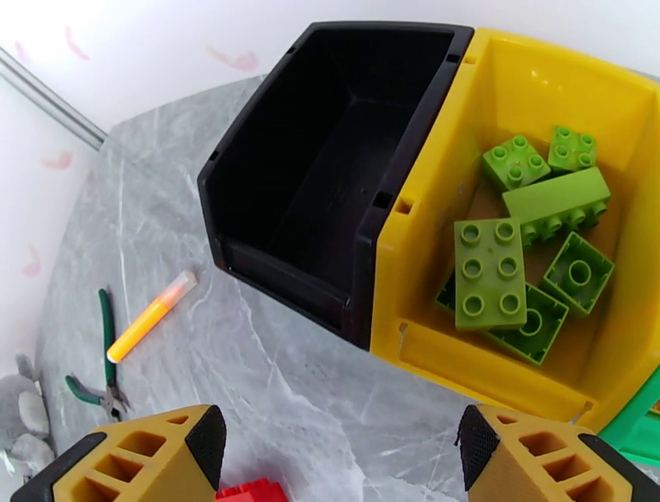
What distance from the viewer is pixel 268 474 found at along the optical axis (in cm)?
18.8

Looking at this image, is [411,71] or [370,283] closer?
[370,283]

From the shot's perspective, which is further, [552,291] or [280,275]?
[280,275]

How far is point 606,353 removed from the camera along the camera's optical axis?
0.381ft

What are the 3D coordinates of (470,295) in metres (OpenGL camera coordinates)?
(0.054, -0.017, -0.136)

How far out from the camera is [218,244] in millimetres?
206

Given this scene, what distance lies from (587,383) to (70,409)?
504mm

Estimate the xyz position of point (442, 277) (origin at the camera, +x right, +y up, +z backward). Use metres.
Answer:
(0.054, -0.013, -0.179)

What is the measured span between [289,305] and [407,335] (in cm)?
7.1

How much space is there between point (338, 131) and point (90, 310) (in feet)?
1.127

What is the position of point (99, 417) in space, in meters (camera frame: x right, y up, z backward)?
(-0.255, -0.174, -0.265)

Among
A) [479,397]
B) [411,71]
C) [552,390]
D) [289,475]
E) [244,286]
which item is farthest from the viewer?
[244,286]

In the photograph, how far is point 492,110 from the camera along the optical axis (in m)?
0.181

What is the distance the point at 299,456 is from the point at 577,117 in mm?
265

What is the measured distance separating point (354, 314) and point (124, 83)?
0.474 metres

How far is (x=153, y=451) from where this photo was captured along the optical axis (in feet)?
0.215

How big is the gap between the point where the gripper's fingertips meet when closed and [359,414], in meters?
0.104

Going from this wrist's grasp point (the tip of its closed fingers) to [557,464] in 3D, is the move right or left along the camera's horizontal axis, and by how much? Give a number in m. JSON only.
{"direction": "right", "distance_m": 0.049}

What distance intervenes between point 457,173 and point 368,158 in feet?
0.324

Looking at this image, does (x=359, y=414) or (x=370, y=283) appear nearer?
(x=370, y=283)

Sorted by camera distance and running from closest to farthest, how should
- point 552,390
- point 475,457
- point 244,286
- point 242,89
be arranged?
point 475,457 → point 552,390 → point 244,286 → point 242,89

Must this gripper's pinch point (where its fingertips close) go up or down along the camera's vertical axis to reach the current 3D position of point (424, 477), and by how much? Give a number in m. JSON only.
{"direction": "down", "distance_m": 0.074}

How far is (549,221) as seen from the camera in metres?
0.150

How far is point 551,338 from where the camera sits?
0.445ft

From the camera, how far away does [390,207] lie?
132mm

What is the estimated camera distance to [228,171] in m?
0.197

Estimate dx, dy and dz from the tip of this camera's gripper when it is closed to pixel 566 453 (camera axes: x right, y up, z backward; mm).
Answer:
(51, 2, 34)
